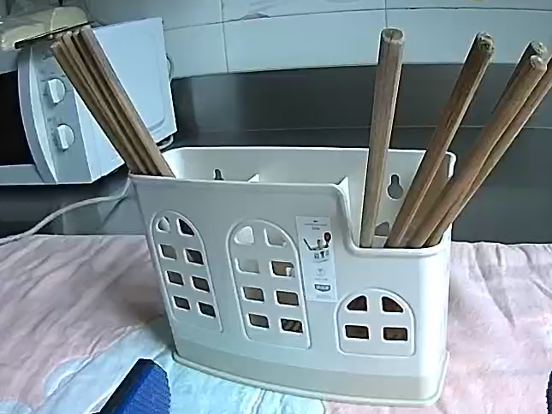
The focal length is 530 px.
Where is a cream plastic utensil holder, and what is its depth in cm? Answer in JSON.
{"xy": [272, 296], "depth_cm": 30.2}
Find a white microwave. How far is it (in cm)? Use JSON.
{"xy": [11, 121], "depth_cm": 74.8}
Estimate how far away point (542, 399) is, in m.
0.302
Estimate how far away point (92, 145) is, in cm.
75.5
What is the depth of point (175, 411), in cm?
31.2
